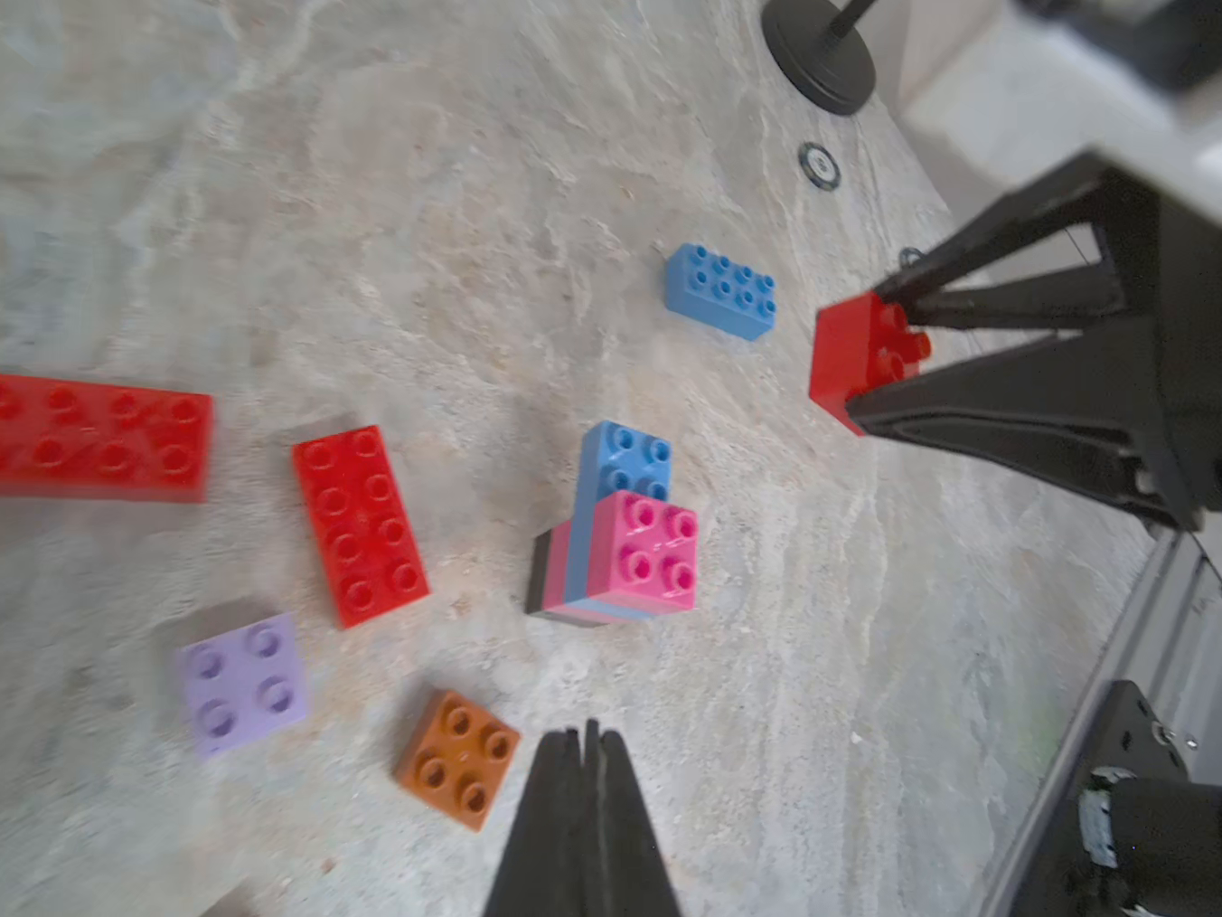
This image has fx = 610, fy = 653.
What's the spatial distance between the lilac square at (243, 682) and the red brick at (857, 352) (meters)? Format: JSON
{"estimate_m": 0.210}
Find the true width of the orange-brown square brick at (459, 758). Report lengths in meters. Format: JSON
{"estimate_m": 0.034}
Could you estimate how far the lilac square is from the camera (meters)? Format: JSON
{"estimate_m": 0.181}
